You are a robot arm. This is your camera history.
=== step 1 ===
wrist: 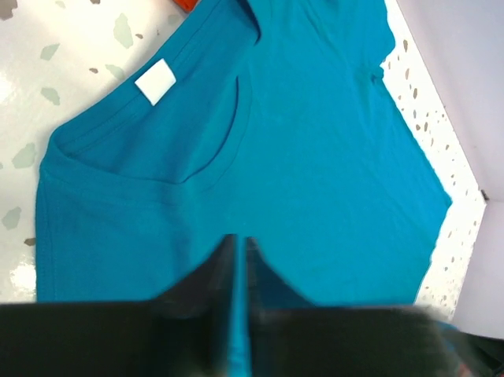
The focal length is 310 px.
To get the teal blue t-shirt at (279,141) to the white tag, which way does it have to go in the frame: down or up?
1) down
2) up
2)
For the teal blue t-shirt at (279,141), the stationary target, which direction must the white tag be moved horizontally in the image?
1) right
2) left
1)
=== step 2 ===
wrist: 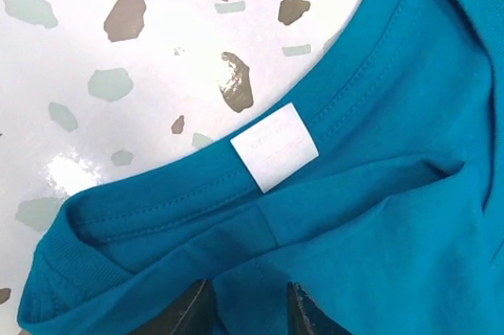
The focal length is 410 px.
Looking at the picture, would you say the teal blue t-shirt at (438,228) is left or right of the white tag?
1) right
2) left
1)
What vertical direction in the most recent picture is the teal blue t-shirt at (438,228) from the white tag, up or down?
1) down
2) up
1)
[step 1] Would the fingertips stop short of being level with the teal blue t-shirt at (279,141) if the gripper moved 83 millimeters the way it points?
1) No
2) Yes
2)
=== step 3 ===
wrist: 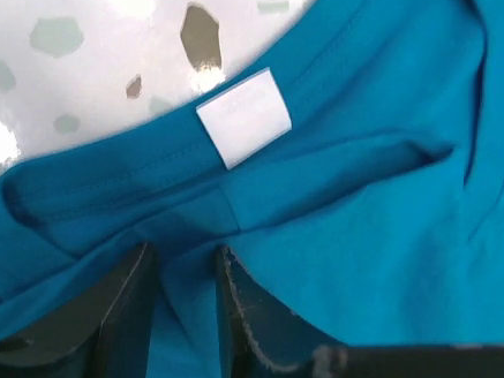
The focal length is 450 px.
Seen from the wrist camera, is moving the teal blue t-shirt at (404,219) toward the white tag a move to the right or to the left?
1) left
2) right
1)
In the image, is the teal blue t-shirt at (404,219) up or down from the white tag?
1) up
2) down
2)
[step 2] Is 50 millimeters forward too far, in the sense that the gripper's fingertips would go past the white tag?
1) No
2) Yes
2)
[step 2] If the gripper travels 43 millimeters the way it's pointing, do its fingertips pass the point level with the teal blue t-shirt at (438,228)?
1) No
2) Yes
2)
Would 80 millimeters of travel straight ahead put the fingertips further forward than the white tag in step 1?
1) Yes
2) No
2)
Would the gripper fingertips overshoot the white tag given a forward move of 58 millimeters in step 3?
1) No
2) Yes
2)
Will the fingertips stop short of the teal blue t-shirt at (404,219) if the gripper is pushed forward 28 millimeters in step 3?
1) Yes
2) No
2)
